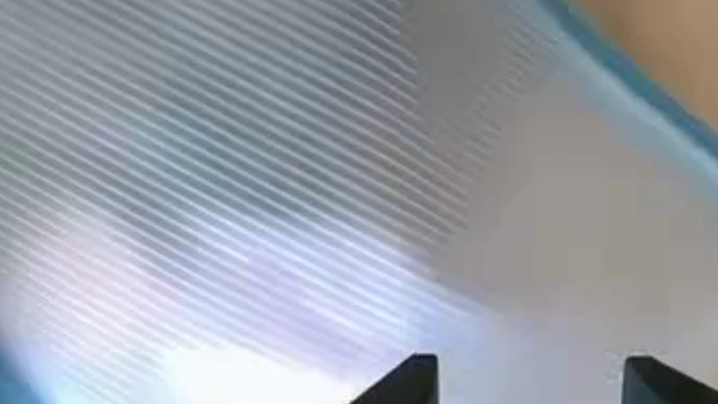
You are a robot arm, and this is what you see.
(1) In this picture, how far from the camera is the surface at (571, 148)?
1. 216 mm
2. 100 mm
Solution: 1. 216 mm
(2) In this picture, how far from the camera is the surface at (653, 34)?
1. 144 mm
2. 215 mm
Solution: 2. 215 mm
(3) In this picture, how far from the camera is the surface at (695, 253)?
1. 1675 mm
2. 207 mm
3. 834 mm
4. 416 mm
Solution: 2. 207 mm
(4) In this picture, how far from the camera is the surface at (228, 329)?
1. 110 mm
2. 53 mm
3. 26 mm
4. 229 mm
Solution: 4. 229 mm
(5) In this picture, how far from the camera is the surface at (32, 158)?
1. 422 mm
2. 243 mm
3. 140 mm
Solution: 2. 243 mm
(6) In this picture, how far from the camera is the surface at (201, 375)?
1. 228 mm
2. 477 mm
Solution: 1. 228 mm
